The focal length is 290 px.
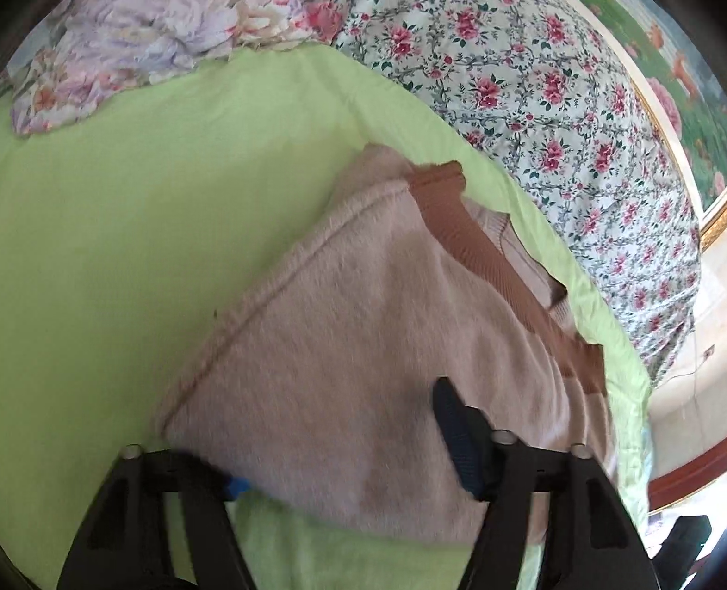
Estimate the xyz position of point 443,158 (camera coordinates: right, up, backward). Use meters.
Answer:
(0.101, 0.173, -0.321)

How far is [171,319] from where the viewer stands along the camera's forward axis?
123 millimetres

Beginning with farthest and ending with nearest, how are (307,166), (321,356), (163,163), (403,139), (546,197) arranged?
1. (546,197)
2. (403,139)
3. (307,166)
4. (163,163)
5. (321,356)

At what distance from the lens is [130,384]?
98mm

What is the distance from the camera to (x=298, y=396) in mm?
94

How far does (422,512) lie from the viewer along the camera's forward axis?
89 mm

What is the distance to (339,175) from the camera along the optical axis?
0.22 metres

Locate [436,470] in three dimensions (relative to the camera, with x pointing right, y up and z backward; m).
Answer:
(0.030, -0.072, -0.098)

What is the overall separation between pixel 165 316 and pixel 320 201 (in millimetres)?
137

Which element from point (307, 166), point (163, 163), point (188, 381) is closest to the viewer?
point (188, 381)

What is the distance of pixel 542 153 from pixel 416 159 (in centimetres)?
24.6

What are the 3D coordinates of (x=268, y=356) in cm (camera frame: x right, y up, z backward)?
(-3.4, -2.2, -9.5)

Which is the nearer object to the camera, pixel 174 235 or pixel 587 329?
pixel 174 235

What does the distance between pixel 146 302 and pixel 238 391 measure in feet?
0.28

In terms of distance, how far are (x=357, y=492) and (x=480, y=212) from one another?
11.05 inches

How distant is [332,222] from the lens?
0.463ft

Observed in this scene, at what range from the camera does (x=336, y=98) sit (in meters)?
0.27

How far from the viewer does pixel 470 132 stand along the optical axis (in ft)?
1.23

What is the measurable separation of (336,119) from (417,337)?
24.5 cm

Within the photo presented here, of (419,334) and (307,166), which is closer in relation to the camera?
(419,334)

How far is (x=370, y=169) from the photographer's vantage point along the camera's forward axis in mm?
214

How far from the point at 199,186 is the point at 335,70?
0.26m
